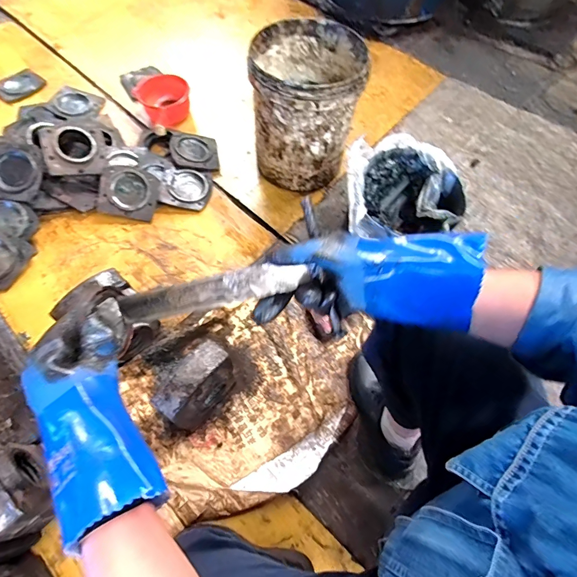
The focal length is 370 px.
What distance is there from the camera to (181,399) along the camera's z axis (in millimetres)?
639

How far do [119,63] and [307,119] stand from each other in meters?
0.924

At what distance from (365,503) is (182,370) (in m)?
0.457

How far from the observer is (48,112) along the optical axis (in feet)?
3.678

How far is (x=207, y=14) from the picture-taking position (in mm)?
1396

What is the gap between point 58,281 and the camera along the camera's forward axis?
90.9 centimetres

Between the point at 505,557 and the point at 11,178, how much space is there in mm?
1185

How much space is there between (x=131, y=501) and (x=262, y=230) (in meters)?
0.783

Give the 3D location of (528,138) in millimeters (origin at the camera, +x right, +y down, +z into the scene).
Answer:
(714, -447, 1085)

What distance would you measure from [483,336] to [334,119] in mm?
651

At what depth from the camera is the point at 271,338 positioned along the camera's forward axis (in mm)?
861

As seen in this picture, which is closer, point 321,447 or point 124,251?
point 321,447

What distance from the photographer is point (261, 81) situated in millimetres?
812

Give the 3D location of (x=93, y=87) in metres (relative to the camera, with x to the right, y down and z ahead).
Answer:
(-0.656, -0.678, 1.230)

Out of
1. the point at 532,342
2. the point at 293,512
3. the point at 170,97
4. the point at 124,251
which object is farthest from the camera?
the point at 170,97

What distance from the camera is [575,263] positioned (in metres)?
0.979

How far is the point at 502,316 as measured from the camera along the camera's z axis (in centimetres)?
36.0

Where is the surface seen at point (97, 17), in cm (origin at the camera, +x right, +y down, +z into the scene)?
(-75.3, -106.8, 143.8)

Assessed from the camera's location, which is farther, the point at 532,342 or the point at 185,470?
the point at 185,470

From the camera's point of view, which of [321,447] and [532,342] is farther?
[321,447]

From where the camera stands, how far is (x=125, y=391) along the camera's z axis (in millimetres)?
768

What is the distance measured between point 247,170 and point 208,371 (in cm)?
63.5

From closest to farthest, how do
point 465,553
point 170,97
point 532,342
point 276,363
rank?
point 465,553, point 532,342, point 276,363, point 170,97
